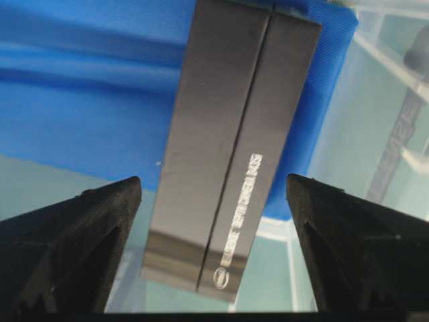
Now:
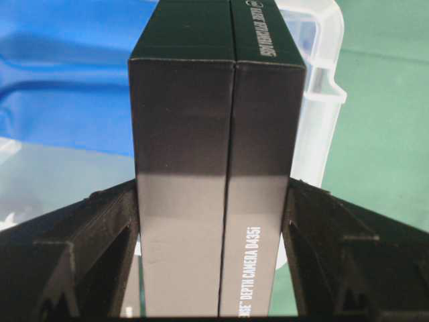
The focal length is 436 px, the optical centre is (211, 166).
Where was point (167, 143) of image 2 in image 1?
moved
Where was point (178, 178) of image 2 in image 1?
moved
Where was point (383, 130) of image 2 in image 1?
out of view
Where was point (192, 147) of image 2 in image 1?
moved
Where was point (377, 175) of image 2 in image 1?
out of view
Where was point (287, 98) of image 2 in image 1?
moved
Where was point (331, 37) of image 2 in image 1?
out of view
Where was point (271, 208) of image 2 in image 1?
moved
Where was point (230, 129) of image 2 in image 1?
moved
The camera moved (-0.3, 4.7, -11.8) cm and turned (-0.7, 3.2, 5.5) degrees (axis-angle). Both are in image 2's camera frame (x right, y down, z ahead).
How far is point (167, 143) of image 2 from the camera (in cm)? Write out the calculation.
In image 1: it moved, so can't triangulate
Estimated depth ≈ 12.0 cm
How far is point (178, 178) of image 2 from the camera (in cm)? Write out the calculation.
In image 1: it moved, so can't triangulate
Estimated depth ≈ 12.7 cm
